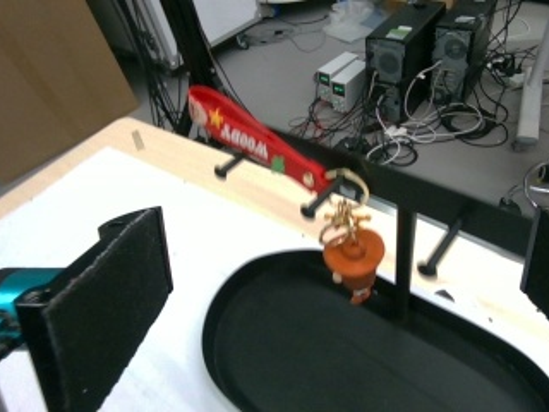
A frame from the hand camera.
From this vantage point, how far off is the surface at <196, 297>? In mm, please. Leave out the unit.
387

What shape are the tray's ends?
Rounded

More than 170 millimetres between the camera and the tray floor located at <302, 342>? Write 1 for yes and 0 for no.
1

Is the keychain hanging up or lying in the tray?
Hanging up

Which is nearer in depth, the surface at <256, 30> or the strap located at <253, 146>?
strap located at <253, 146>

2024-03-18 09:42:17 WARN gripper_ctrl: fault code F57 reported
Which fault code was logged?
F57

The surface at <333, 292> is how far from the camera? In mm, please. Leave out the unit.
358

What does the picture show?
A red Woody keychain with a brown hat-like charm hangs on a black rack over a black tray, with computers and tangled cables on the floor behind.

